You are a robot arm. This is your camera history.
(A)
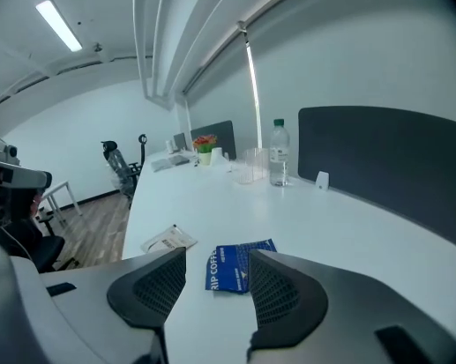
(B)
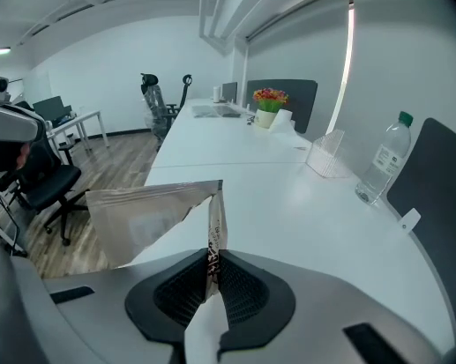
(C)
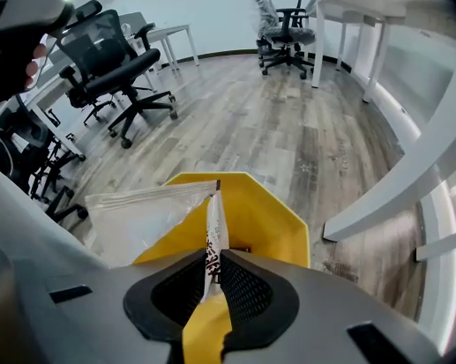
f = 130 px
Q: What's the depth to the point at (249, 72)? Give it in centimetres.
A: 125.3
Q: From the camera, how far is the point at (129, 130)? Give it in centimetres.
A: 90.5
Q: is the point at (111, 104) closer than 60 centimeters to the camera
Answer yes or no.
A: no
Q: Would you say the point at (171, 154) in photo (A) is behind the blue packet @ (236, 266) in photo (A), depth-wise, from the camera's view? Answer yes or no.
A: yes
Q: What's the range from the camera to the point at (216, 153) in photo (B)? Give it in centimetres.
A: 35.1
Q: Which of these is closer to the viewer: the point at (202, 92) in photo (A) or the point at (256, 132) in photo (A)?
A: point at (256, 132) in photo (A)
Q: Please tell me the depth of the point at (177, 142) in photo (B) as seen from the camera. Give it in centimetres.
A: 39.7
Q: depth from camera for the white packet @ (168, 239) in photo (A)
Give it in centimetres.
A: 25.9
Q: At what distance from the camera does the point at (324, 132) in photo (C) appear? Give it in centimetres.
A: 59.9
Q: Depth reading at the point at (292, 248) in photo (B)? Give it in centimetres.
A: 15.8
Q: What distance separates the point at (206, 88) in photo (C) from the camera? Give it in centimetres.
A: 110.8
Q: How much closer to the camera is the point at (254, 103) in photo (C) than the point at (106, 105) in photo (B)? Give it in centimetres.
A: 121.0
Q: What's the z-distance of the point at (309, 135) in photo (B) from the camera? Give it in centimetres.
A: 85.2
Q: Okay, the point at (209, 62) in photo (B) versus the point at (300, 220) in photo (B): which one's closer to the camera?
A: point at (300, 220) in photo (B)
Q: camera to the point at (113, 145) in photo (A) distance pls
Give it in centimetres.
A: 152.9
